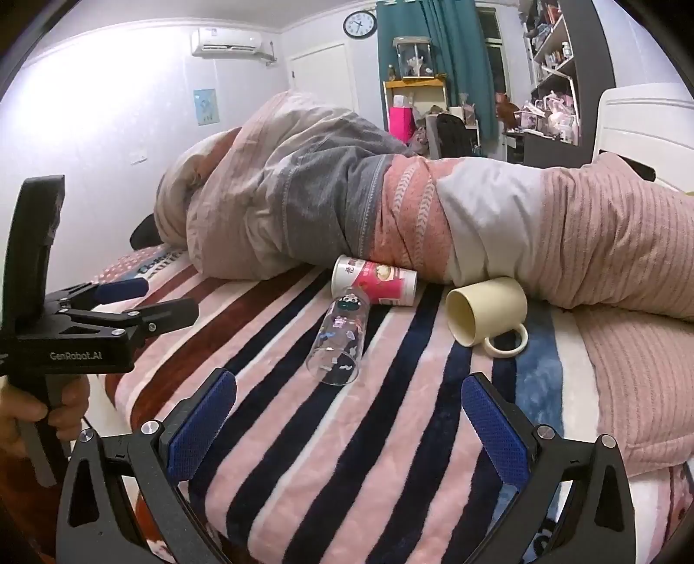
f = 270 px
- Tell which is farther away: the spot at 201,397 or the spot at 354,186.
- The spot at 354,186
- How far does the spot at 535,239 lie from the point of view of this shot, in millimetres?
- Approx. 278 mm
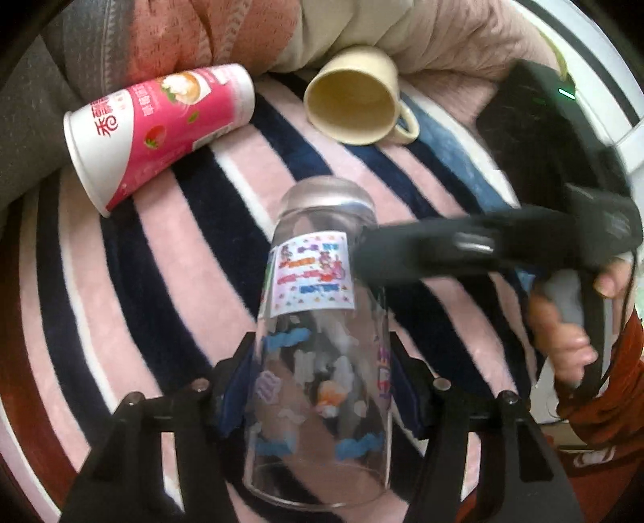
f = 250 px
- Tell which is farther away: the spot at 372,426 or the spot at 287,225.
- The spot at 287,225
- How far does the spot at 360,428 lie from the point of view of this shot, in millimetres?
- Approx. 72 mm
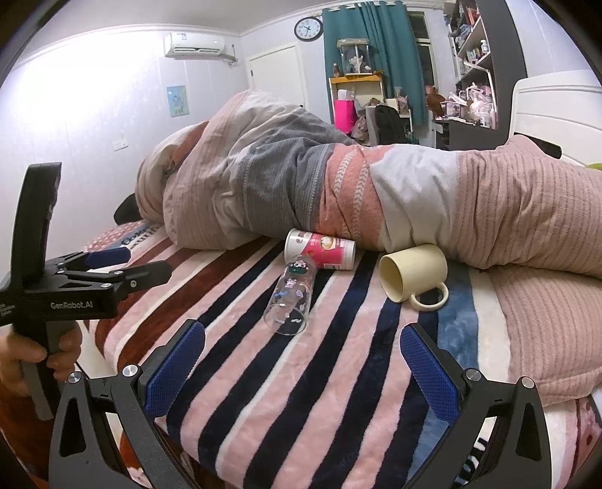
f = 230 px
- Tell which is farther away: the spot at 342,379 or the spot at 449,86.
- The spot at 449,86
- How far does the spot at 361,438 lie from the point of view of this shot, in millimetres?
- Approx. 186 mm
